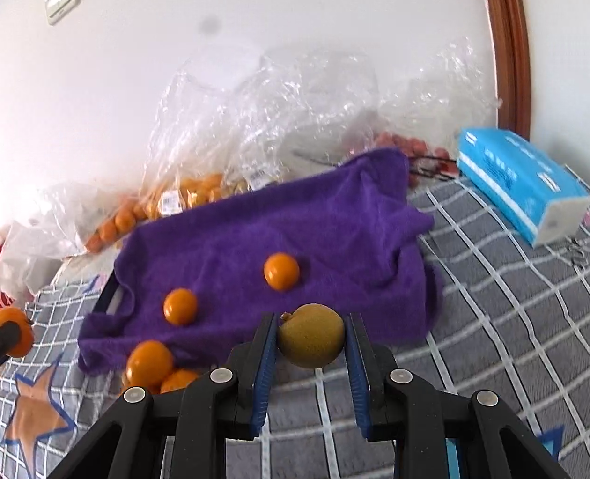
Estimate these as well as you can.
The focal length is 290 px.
### Compute the depth of the yellow-brown fruit at (312, 335) in camera coordinates.
0.108 metres

### Can you tell me whether the spot at (79, 317) or the spot at (156, 118) is closer to the camera?
The spot at (79, 317)

### Relative to the camera, is the spot at (521, 416) nearer than the purple towel at (287, 238)? (yes/no)
Yes

### Find the depth of the spot at (478, 263).
0.215 metres

### Distance from the purple towel at (287, 238) to the yellow-brown fruit at (312, 335)?
0.209 metres

